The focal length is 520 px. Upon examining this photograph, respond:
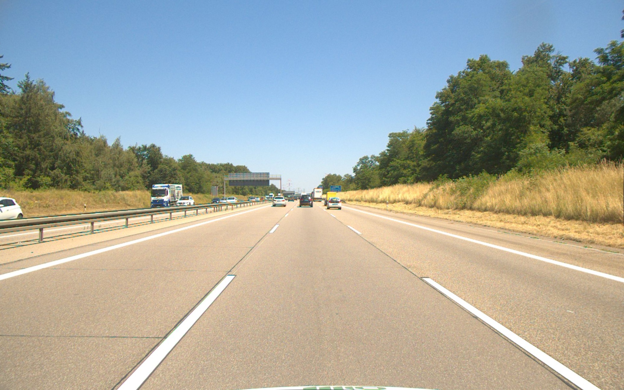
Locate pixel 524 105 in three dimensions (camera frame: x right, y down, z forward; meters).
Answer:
(24.90, -9.88, 63.09)

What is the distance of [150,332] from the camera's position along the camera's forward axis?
19.0ft

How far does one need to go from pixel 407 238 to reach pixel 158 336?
14926 mm

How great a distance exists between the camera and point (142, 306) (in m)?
7.12

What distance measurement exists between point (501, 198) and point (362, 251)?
21653mm

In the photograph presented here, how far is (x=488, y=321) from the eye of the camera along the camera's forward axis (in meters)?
6.50

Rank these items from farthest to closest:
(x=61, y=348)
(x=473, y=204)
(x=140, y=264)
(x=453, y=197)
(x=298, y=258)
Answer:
(x=453, y=197)
(x=473, y=204)
(x=298, y=258)
(x=140, y=264)
(x=61, y=348)

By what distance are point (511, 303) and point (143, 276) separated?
6360 millimetres

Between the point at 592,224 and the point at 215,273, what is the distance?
16.9 meters

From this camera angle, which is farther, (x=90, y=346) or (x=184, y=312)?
(x=184, y=312)

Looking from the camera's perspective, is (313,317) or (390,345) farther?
(313,317)

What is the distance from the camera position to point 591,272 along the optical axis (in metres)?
11.1

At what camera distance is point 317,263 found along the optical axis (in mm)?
11949

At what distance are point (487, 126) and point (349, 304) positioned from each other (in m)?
67.6

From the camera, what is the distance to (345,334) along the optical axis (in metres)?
5.85

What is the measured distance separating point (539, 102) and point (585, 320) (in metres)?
61.1

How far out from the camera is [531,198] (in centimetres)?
2898

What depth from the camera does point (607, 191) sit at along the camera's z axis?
879 inches

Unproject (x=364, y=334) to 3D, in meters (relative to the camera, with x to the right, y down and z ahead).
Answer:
(0.53, 1.52, 5.84)

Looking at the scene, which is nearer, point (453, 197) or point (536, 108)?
point (453, 197)

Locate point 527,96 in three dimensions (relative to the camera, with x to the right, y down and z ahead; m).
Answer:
(26.55, -11.48, 66.31)

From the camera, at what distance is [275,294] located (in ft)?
26.7

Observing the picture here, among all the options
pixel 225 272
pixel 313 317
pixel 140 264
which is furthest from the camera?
pixel 140 264
